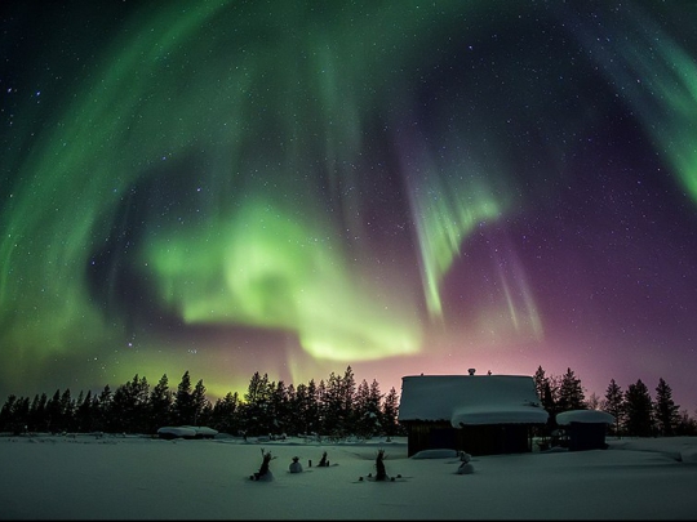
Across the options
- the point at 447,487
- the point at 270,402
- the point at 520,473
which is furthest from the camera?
the point at 270,402

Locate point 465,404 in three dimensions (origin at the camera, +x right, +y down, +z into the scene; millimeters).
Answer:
(9052, 11172, 31438)

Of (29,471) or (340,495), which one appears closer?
(340,495)

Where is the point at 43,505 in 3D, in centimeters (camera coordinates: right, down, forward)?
(-721, 591, 1047)

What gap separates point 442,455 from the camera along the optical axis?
87.6ft

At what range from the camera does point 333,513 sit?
31.5 feet

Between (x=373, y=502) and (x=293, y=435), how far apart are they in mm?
67634

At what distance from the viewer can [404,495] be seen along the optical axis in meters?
11.9

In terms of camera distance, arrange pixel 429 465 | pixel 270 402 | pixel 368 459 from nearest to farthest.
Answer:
pixel 429 465
pixel 368 459
pixel 270 402

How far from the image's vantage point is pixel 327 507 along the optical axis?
10.5 metres

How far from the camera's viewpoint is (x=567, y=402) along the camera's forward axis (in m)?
56.3

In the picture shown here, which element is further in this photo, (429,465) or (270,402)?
(270,402)

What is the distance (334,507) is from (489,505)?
3777 millimetres

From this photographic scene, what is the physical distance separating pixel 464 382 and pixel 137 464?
23.6 meters

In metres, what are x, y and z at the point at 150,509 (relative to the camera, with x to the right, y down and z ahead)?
(-4.56, 5.86, 10.06)

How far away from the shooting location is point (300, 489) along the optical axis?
13.5 meters

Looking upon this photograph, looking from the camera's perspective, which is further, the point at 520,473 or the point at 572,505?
the point at 520,473

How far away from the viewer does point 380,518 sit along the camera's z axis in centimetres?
884

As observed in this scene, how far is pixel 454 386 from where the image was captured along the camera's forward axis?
3350 cm

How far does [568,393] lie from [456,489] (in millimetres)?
56020

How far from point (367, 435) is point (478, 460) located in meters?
39.4

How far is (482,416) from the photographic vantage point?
2804cm

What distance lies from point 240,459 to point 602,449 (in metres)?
22.4
